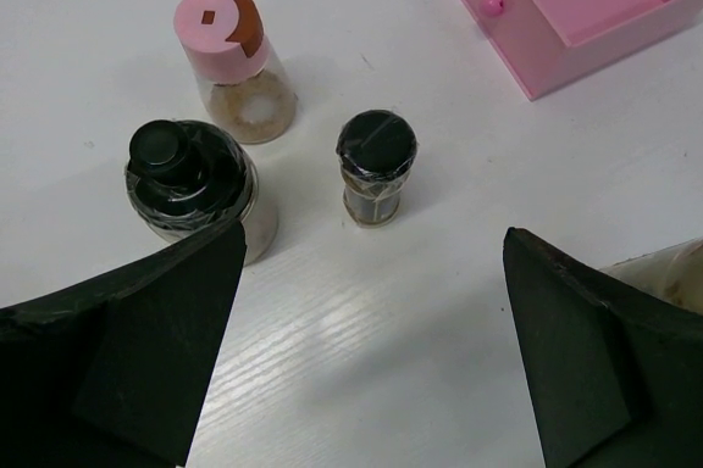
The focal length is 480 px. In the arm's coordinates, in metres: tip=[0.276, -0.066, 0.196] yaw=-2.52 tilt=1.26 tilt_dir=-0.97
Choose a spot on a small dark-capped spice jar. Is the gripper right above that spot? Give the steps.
Small dark-capped spice jar: pixel (378, 144)
Going straight down, the gripper lands at: (365, 307)
Gap right in the picture ≈ 0.004 m
Gap up in the picture ≈ 0.070 m
Picture right, in the arm's axes = (cos(yaw), sin(yaw)) = (cos(-2.52), sin(-2.52)) = (-0.813, -0.582)
Picture up, in the arm's axes = (-sin(yaw), cos(yaw)) = (0.582, -0.813)
Move = gap right × picture right + gap up × picture up = 0.004 × (-0.813, -0.582) + 0.070 × (0.582, -0.813) = (0.037, -0.059) m
New position = tip + move = (0.276, -0.066) + (0.037, -0.059) = (0.313, -0.125) m
Distance to move = √(0.037² + (-0.059)²) = 0.070 m
Lined up (within 0.02 m)? 0.070 ≥ 0.02, so no
